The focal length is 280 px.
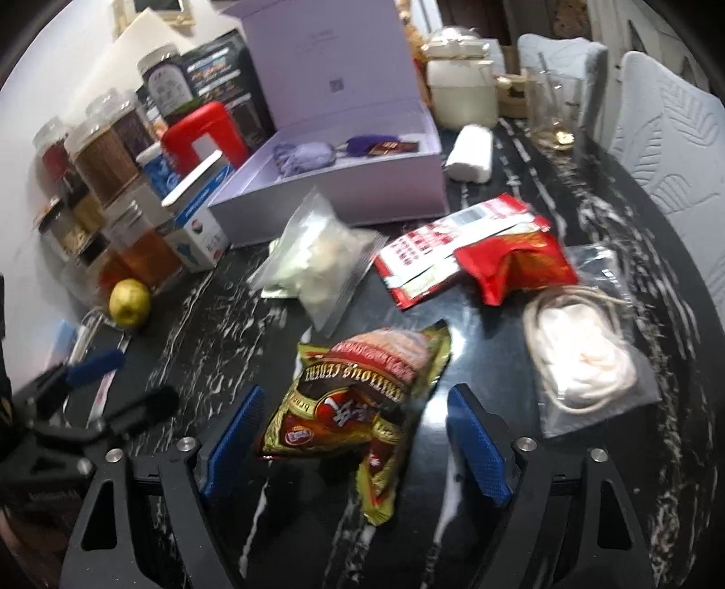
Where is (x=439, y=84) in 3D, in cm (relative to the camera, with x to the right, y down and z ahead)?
(10.9, -29.7, 26.8)

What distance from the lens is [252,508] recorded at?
0.118 meters

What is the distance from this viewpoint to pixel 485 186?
0.757ft

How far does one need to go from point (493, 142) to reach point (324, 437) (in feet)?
1.262

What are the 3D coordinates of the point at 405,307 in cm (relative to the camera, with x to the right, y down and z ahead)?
(3.0, -0.1, 17.0)

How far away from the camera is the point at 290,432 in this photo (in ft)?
0.310

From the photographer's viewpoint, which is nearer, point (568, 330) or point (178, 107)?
point (568, 330)

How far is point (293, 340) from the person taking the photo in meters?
0.180

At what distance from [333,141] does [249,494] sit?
43.3 centimetres

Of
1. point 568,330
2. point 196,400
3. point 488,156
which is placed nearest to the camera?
point 568,330

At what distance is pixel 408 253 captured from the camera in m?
0.190

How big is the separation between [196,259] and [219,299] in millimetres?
65

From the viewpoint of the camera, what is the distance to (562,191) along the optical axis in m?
0.203

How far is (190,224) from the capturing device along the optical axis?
22.9cm

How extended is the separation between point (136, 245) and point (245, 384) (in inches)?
8.02

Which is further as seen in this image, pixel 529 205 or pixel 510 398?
pixel 529 205

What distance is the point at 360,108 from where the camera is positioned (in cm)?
32.2
